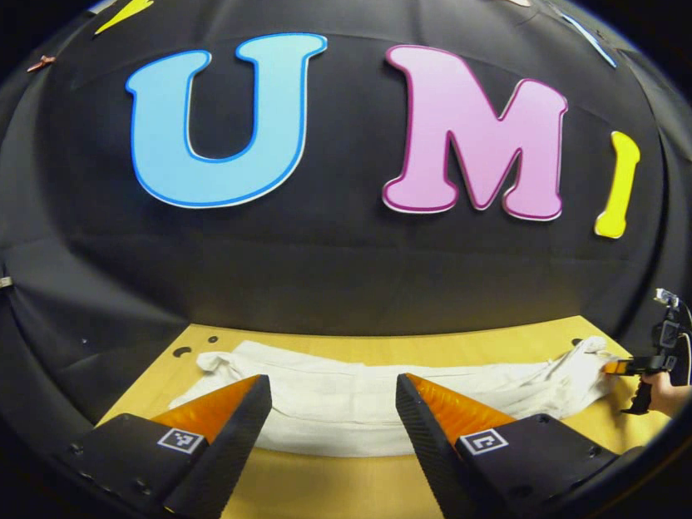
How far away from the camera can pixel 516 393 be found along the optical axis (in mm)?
328

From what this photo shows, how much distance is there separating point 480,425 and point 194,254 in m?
0.467

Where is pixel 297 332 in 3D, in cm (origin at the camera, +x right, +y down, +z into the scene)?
(-10.2, 17.5, 53.6)

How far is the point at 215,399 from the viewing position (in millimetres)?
106

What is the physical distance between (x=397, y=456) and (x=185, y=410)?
30.4 cm

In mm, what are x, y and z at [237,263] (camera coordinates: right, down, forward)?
(-182, 7, 421)

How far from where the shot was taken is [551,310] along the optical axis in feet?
1.699

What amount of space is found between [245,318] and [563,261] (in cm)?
70.2

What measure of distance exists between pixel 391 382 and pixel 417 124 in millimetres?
460

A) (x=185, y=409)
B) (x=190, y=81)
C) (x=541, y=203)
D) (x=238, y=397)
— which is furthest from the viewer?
(x=541, y=203)

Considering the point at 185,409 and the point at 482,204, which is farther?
the point at 482,204

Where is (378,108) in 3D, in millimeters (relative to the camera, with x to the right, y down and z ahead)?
(47, -235, 311)

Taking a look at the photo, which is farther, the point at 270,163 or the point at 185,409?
the point at 270,163

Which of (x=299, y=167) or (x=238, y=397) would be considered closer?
(x=238, y=397)

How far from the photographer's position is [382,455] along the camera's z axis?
0.837 ft

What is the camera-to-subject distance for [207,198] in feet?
1.120

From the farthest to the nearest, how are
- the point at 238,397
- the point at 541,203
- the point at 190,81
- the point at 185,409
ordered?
the point at 541,203, the point at 190,81, the point at 238,397, the point at 185,409

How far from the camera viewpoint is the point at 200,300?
485mm

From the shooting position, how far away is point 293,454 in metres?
0.255

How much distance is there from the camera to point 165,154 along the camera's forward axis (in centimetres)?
30.3

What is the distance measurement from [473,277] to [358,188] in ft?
0.908

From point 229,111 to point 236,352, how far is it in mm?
496

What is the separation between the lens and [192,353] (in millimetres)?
464
